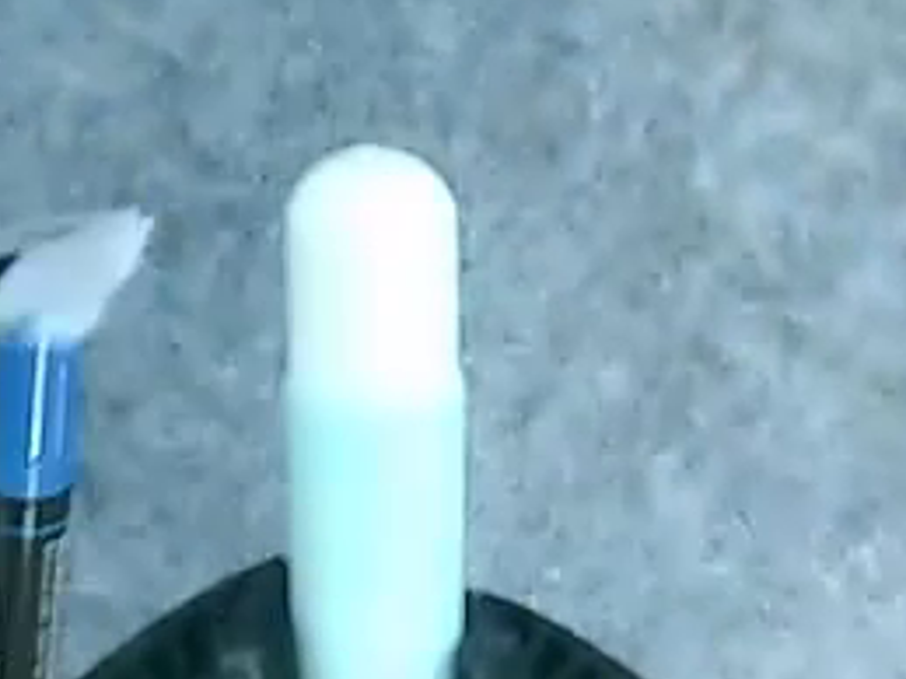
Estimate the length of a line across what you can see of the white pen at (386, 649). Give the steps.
Real size ≈ 1.3 cm
Endpoints: (295, 649), (456, 649)
Size in pixels = 456 - 295 = 161 px
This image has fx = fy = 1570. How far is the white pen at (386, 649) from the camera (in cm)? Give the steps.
Depth = focal length · real size / size in pixels = 1570 · 1.3 / 161 = 12.7 cm
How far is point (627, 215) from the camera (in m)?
0.177
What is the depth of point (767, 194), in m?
0.176
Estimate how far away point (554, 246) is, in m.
0.179
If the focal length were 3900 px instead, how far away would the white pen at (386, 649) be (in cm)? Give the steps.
Depth = focal length · real size / size in pixels = 3900 · 1.3 / 161 = 31.5 cm
